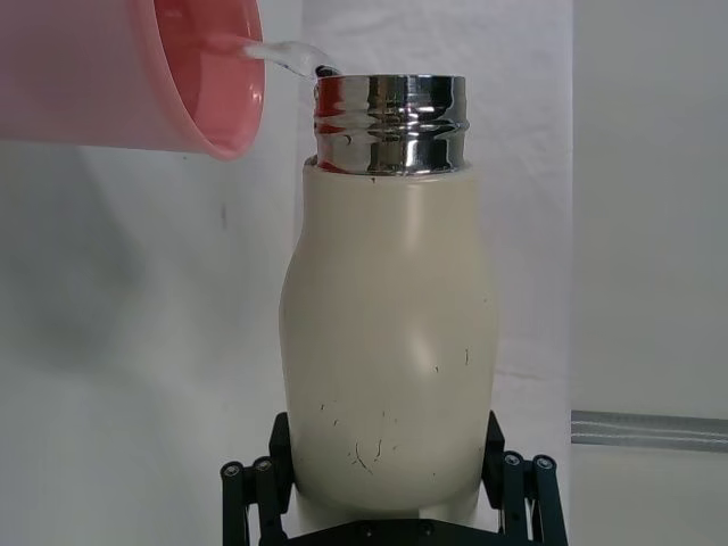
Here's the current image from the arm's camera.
<question>dist the surface at (323, 397) to the surface at (687, 172)?</question>
<answer>about 31.8 in</answer>
<question>Looking at this photo, what's the depth of the surface at (465, 493)?</question>
<answer>about 5.8 in</answer>
<question>I need to know which is nearer the camera, the surface at (542, 167) or the thermos seen at (389, 354).</question>
<answer>the thermos seen at (389, 354)</answer>
<question>ok so the surface at (323, 397) and the surface at (548, 36), which one is further away from the camera in this shot</question>
<answer>the surface at (548, 36)</answer>
<question>Say the depth of the surface at (647, 273).</question>
<answer>about 28.2 in</answer>
<question>What's the distance to the surface at (687, 172) from the camera position?</question>
<answer>about 27.9 in</answer>
